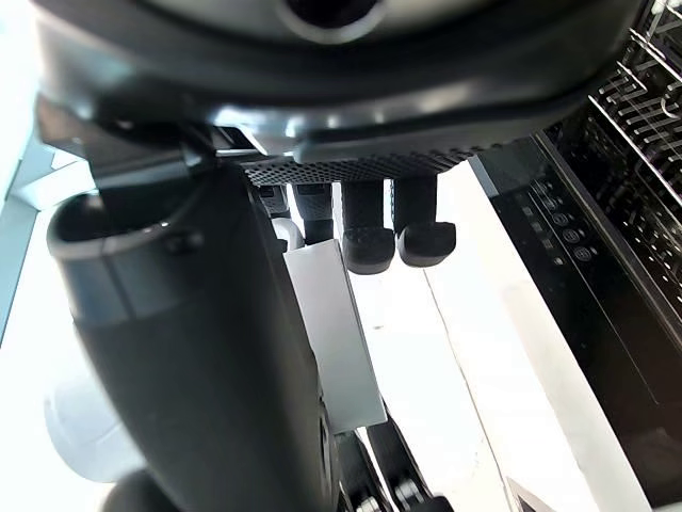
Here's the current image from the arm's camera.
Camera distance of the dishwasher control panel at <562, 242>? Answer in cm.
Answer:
38 cm.
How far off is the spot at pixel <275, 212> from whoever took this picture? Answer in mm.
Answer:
132 mm.
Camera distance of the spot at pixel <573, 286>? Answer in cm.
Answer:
35 cm.
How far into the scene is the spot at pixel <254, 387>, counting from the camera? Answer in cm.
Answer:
6 cm.
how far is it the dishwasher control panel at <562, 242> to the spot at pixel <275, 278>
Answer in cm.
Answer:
42 cm.
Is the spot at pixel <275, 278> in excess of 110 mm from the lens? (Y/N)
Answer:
N.
